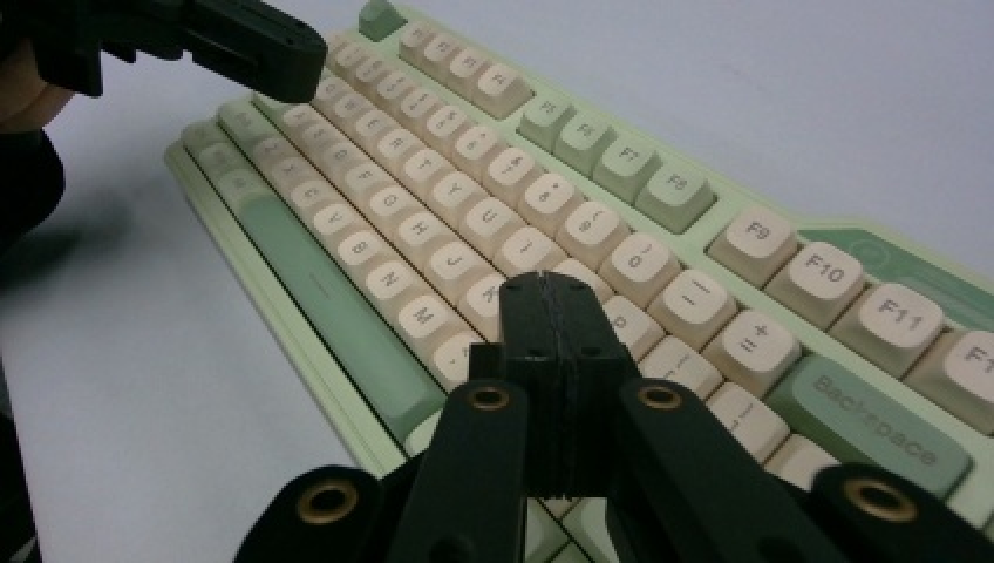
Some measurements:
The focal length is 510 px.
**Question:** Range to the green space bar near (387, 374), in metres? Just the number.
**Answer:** 0.145

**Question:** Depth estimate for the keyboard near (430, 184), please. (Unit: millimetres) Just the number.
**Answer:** 184

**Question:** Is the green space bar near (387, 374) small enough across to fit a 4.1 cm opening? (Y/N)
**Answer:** Y

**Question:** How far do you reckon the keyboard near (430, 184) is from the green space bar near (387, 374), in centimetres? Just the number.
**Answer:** 7.3

